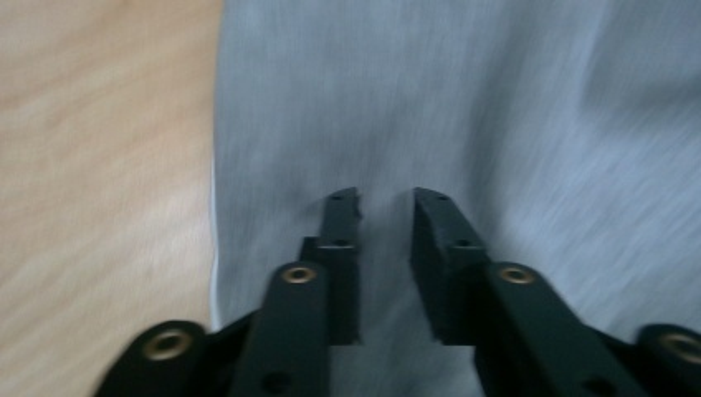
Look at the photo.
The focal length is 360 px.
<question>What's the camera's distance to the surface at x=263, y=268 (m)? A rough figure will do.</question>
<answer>The distance from the camera to the surface at x=263, y=268 is 0.09 metres.</answer>
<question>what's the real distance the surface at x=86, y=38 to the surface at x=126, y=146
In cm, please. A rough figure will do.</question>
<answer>The direct distance between the surface at x=86, y=38 and the surface at x=126, y=146 works out to 6 centimetres.</answer>
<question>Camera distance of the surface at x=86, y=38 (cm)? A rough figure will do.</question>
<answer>The distance from the camera to the surface at x=86, y=38 is 14 centimetres.</answer>
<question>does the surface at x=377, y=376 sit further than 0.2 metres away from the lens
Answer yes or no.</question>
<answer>No</answer>
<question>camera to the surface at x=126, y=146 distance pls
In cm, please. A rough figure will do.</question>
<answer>Looking through the camera, the surface at x=126, y=146 is about 13 centimetres away.</answer>
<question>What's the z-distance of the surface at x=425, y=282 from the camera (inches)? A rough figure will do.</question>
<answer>The camera sees the surface at x=425, y=282 at a depth of 3 inches.</answer>
